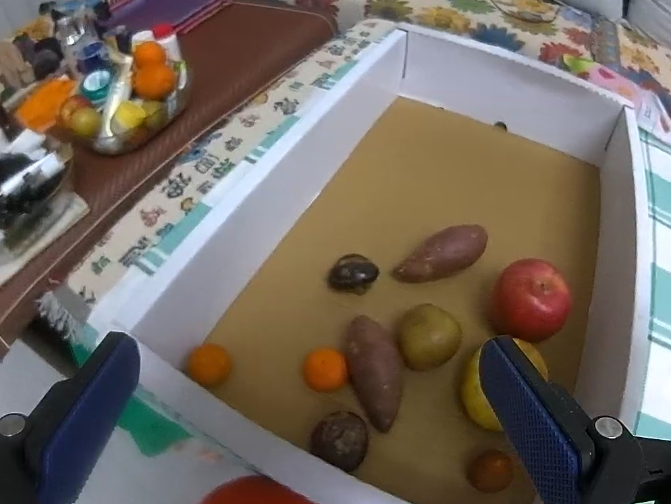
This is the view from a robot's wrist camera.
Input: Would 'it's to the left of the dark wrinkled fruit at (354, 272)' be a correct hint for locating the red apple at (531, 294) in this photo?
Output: No.
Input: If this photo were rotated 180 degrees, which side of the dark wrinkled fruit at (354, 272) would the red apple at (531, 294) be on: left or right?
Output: Left.
